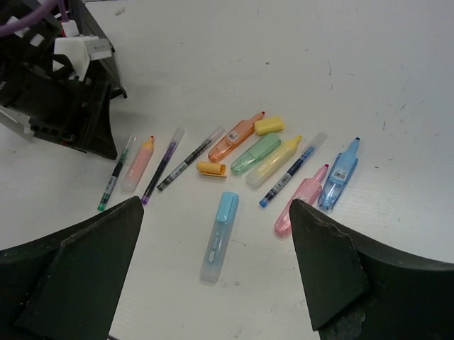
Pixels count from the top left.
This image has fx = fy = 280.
- How far forward until the jaws are level with the green highlighter at (270, 142)?
- 21.3 cm.
- How far forward until the jaws are level with the yellow highlighter at (281, 155)?
- 18.8 cm.
- How far forward until the jaws are level with the orange highlighter at (243, 130)?
- 24.2 cm.
- How far forward until the jaws are level with the pink highlighter at (308, 191)?
- 12.8 cm.
